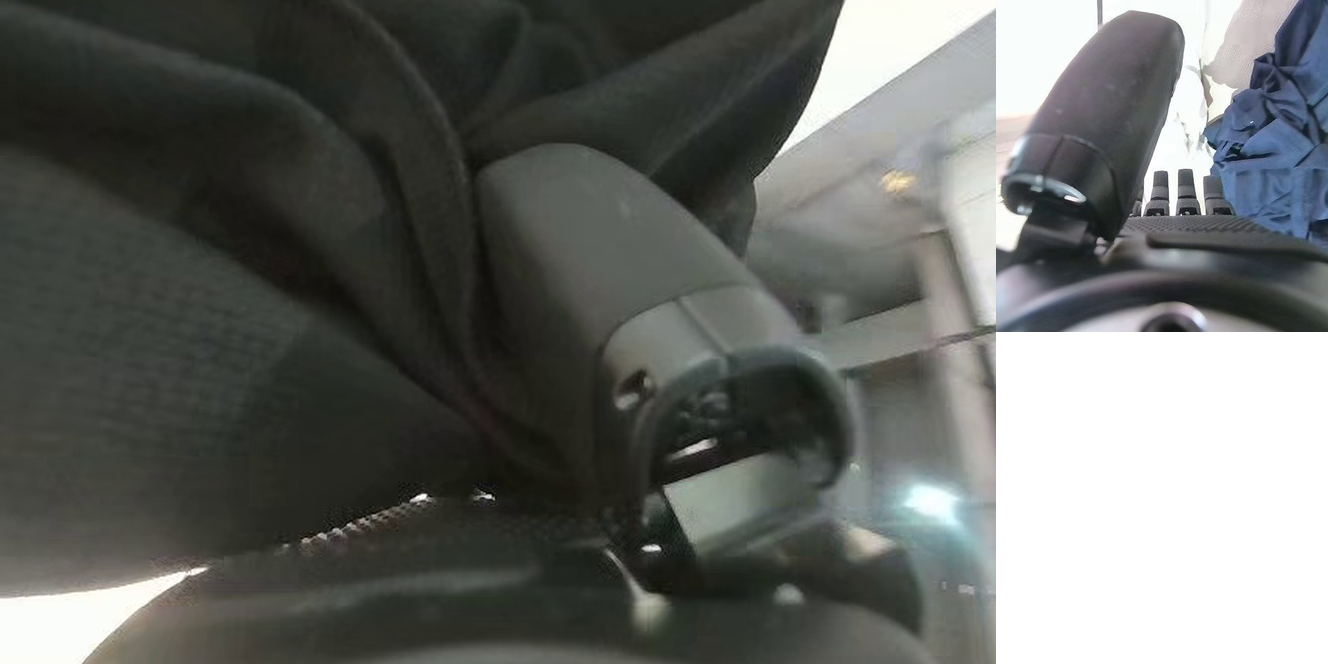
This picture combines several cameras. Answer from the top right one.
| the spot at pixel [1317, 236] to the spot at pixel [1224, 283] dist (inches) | 12 |
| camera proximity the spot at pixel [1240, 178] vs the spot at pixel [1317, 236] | spot at pixel [1317, 236] |
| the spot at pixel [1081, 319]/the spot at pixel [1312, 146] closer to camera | spot at pixel [1081, 319] |
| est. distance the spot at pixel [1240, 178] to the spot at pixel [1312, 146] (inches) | 5 |
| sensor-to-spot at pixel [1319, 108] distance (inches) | 10 |
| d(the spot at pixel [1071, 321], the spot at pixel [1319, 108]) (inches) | 12 |
